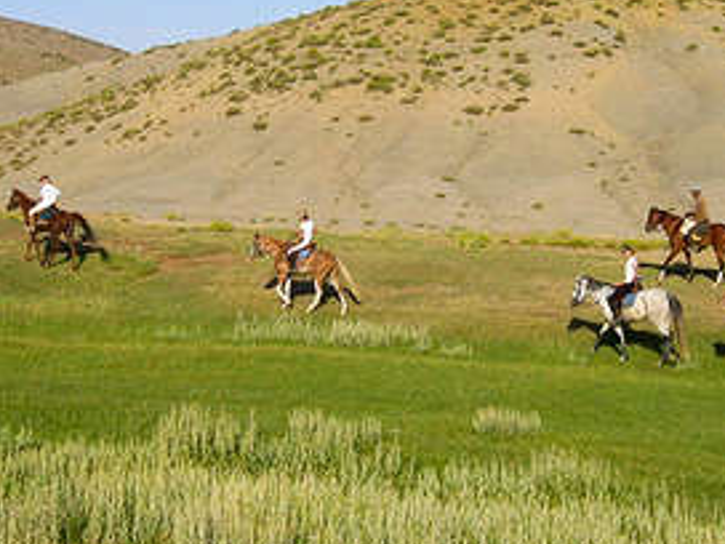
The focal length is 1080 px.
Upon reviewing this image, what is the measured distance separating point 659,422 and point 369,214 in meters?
43.7

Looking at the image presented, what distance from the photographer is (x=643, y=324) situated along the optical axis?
96.2 feet

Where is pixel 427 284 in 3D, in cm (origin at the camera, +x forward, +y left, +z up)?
(3401, -208, -37)

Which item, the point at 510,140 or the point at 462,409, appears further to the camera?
the point at 510,140

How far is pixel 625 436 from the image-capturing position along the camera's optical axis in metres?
17.4

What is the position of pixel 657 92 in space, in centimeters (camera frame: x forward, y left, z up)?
(7541, -2117, 1291)

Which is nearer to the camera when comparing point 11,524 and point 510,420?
point 11,524

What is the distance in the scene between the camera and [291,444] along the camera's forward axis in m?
15.4

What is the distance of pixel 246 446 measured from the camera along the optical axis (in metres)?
15.2

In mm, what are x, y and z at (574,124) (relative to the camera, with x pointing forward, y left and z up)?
(71671, -14384, 10025)

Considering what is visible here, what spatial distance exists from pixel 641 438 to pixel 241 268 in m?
20.1

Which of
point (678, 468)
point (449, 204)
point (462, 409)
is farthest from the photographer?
point (449, 204)

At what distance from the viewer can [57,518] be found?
10690 mm

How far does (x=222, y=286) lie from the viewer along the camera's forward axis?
32618mm

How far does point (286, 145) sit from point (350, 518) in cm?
6147

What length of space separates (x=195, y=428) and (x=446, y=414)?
4.76m

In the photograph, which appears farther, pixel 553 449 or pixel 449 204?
pixel 449 204

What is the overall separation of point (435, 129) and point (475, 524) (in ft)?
203

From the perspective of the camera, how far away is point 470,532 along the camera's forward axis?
10.8m

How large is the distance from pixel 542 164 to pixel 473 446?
173ft

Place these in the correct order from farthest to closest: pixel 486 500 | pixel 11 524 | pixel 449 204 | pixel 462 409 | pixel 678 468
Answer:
pixel 449 204 → pixel 462 409 → pixel 678 468 → pixel 486 500 → pixel 11 524

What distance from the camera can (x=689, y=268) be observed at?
109 feet
